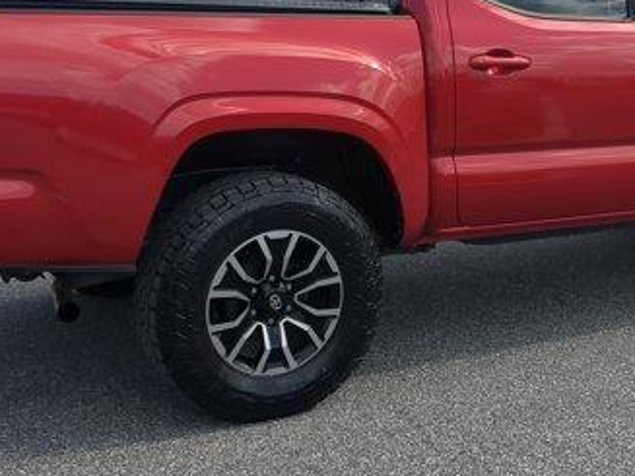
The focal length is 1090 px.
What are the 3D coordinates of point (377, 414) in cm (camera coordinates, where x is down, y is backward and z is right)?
(63, -395, 22)

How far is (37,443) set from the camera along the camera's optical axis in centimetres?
376

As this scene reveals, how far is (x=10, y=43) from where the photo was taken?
3317mm

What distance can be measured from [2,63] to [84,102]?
26cm

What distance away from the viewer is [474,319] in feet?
16.2

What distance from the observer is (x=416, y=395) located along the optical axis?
13.5 feet

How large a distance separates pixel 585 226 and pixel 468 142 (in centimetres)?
74

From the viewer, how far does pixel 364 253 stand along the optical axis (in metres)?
3.89

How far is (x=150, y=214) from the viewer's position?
3615mm

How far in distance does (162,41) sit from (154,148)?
34 centimetres

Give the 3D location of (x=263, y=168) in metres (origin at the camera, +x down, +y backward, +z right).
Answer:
(-0.26, -3.97, -0.20)

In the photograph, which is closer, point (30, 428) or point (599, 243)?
point (30, 428)

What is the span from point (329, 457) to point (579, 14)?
2.01m

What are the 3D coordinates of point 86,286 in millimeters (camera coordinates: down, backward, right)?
(168, -3976, -817)

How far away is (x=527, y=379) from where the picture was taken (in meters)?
4.21

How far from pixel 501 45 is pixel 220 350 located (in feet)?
5.00

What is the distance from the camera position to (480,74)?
3993 mm

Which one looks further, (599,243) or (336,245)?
(599,243)

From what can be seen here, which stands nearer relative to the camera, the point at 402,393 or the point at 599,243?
the point at 402,393

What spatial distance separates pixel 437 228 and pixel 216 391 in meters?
1.05

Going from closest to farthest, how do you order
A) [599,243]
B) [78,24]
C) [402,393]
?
[78,24] < [402,393] < [599,243]

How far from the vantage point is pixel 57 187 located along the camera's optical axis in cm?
347

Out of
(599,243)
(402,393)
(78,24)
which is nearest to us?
(78,24)
